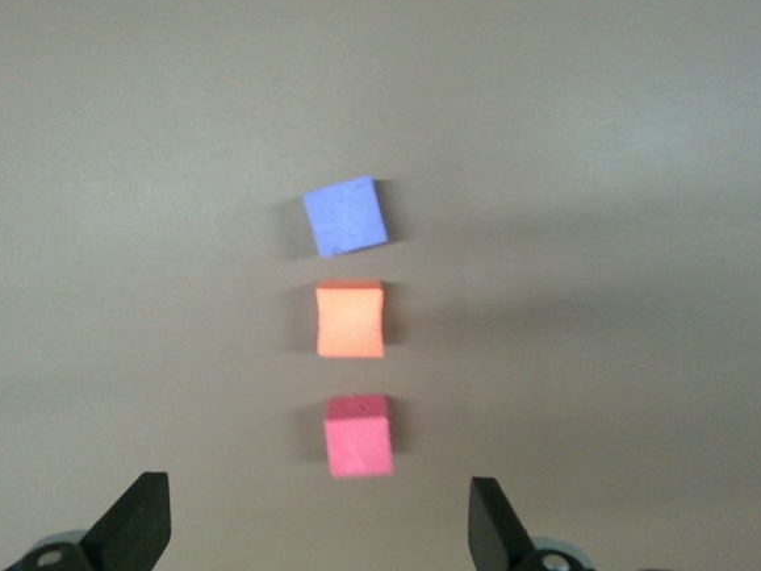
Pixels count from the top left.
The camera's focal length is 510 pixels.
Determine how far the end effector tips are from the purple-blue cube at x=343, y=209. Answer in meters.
0.322

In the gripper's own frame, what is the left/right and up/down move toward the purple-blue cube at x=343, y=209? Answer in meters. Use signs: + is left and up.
-0.002, 0.128

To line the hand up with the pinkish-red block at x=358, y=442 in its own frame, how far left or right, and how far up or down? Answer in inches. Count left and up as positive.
-0.6, -3.6

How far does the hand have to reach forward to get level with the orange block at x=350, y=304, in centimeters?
31.6

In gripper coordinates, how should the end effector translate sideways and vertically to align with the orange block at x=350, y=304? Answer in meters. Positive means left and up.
-0.008, 0.043

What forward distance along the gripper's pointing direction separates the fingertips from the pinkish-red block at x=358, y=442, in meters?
0.320

